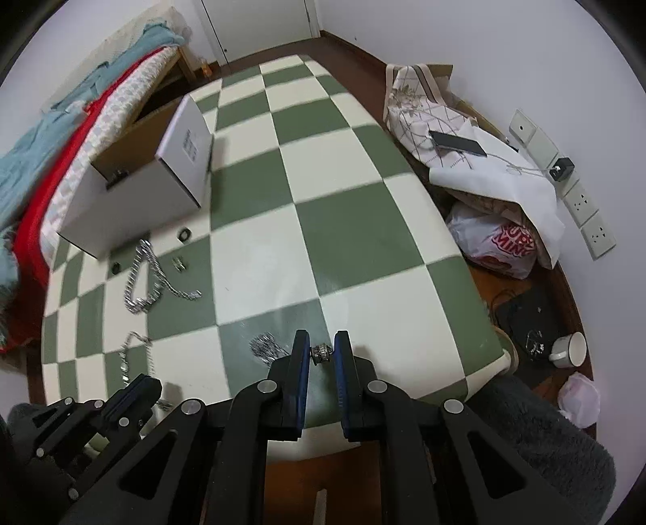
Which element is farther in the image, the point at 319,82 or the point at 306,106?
the point at 319,82

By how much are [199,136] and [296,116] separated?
0.111m

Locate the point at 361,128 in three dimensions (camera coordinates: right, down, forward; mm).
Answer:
(41, -149, 221)

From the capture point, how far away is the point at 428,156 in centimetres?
54.6

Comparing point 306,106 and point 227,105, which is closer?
point 306,106

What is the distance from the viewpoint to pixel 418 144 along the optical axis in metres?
0.553

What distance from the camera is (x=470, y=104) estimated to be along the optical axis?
22.63 inches

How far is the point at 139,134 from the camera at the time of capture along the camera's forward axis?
206 millimetres

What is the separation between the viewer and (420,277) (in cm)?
15.9

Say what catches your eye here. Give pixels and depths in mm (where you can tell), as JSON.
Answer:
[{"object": "small silver chain", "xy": [265, 347]}, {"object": "phone", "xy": [458, 143], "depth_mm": 505}, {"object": "white cup", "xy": [569, 350]}]

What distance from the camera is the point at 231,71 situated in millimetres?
1371

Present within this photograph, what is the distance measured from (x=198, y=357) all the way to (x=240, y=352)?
1.38 inches

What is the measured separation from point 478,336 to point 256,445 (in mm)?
149

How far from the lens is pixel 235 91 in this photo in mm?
304

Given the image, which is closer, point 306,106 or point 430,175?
point 306,106

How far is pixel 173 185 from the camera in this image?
0.567 ft

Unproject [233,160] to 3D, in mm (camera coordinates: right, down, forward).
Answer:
(-91, -117, 228)

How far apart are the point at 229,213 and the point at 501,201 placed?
51.6 cm
